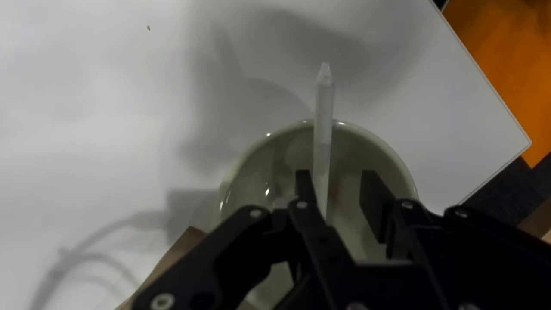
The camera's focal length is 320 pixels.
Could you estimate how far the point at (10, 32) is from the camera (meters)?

0.23

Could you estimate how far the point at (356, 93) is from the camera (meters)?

0.26

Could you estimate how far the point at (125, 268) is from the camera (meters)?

0.25

